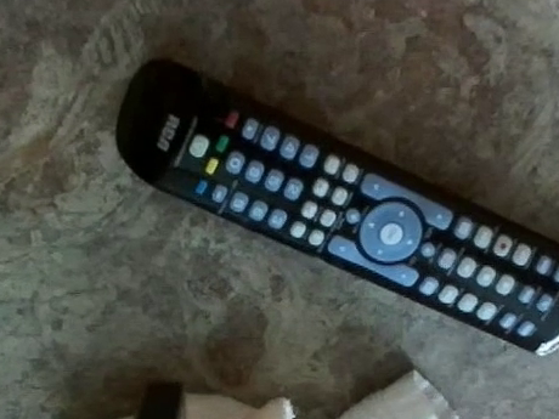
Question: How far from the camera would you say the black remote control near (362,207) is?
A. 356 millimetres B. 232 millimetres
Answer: A

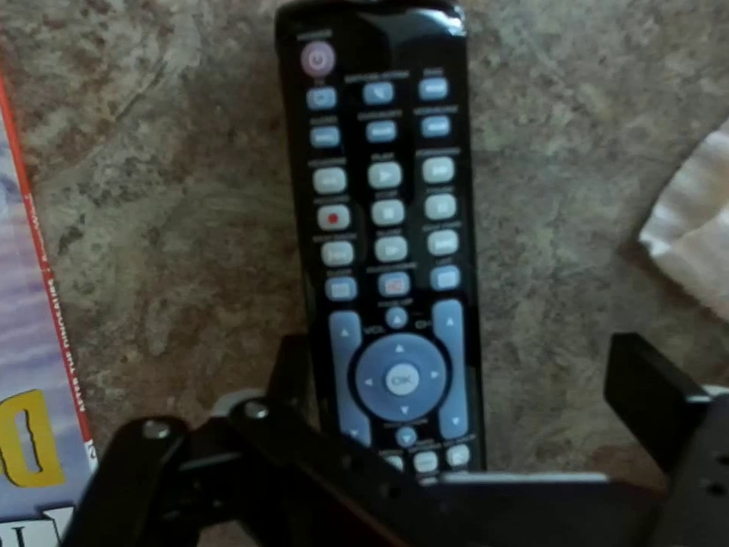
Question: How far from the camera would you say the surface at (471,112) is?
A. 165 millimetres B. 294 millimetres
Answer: A

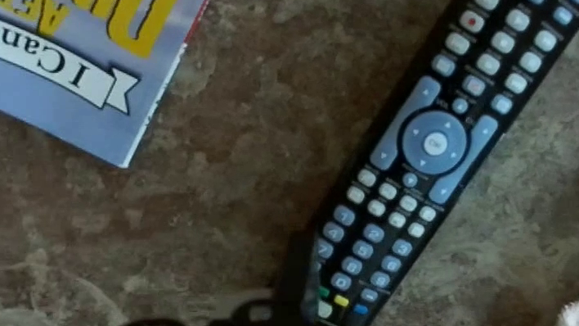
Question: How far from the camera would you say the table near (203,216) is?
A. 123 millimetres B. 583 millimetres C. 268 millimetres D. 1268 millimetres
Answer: C

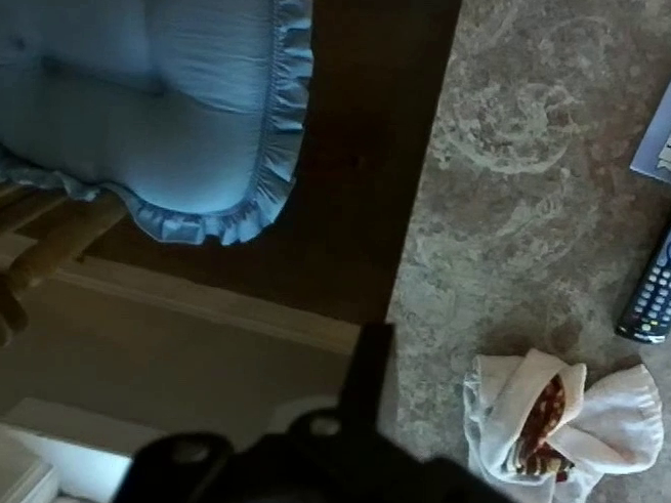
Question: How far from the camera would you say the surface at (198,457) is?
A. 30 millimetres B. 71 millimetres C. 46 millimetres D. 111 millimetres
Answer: D

